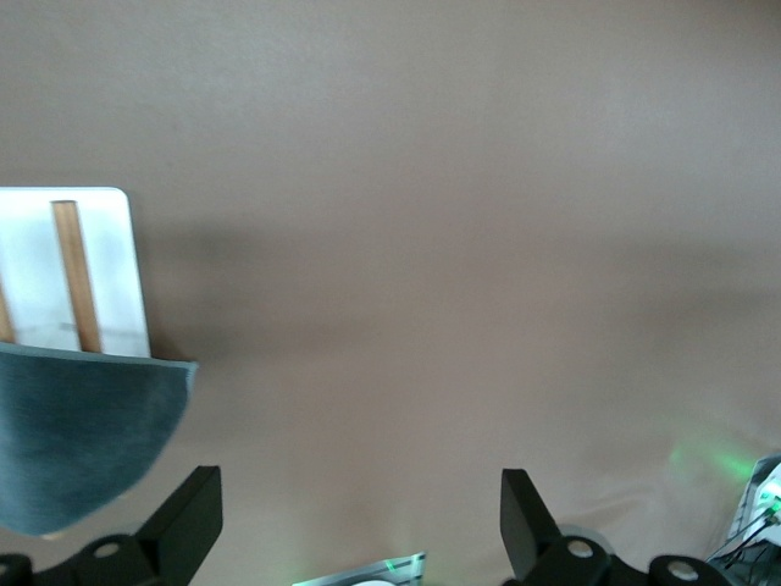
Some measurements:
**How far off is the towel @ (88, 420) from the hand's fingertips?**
Around 27.3 cm, I'd say.

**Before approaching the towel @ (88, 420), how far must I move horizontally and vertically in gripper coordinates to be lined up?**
It's 21.0 cm to the left and 4.1 cm down.

